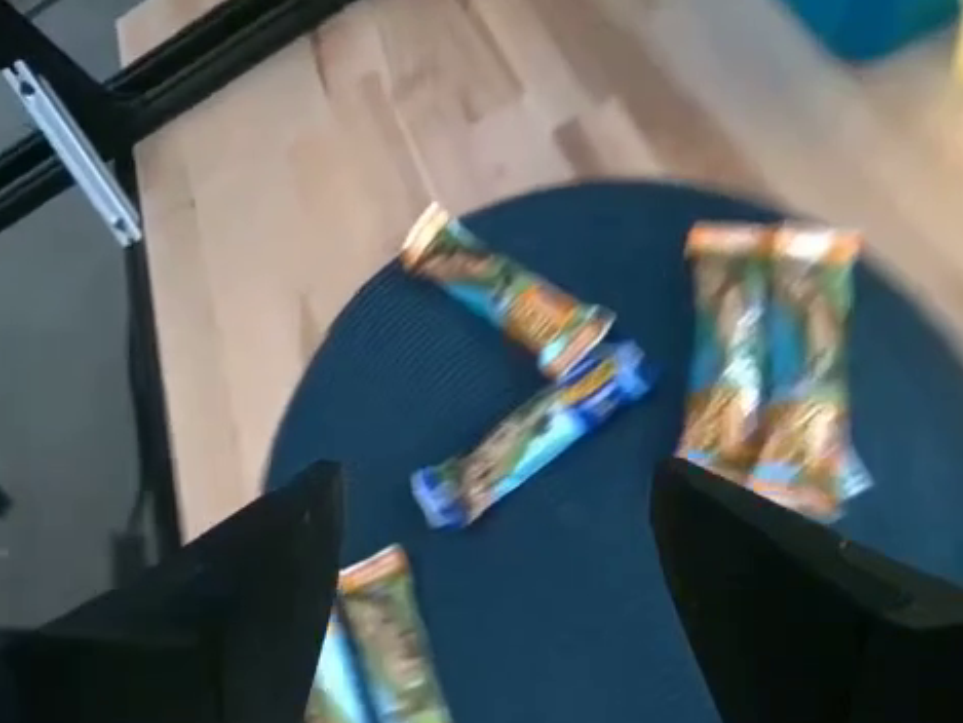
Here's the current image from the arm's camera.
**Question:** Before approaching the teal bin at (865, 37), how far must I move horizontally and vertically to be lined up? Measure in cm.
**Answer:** 21.4 cm right, 9.7 cm up.

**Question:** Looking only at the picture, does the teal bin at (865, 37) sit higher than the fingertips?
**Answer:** Yes.

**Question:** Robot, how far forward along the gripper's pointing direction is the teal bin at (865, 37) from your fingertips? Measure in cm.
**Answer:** 28.9 cm.

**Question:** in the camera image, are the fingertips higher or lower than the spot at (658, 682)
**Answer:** Higher.

